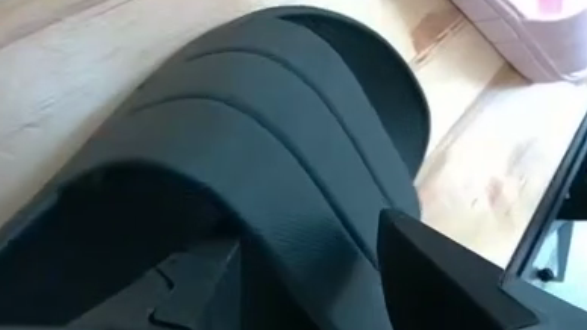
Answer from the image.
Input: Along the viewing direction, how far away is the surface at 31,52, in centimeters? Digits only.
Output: 12
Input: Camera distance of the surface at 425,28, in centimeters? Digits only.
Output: 25
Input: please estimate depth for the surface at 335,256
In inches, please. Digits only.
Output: 4
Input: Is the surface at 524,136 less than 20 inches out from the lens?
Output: yep
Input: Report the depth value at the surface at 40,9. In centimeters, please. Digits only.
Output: 13
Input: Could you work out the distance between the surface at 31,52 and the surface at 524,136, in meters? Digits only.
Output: 0.29
